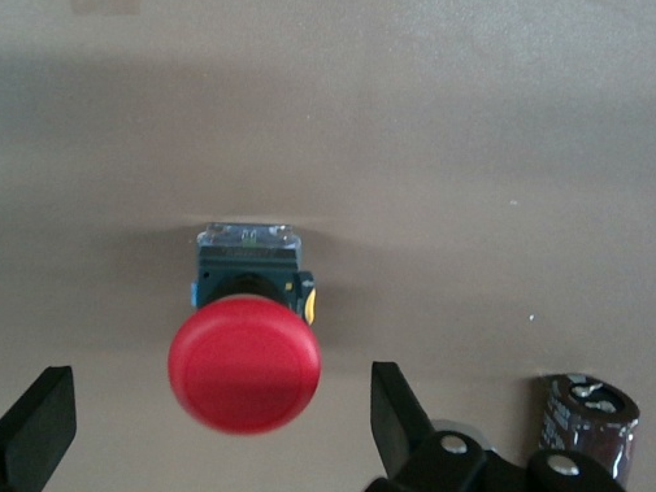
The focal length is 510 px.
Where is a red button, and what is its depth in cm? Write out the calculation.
Pixel: (243, 365)
Opposite edges: (168, 365), (320, 365)
Size in the image = 320 - 168 = 152 px
Actual size ~ 3.8 cm
Distance from the camera = focal length * actual size / size in the image = 510 * 3.8 / 152 = 12.8 cm
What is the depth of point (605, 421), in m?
0.19
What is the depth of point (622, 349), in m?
0.21
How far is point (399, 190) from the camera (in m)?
0.19
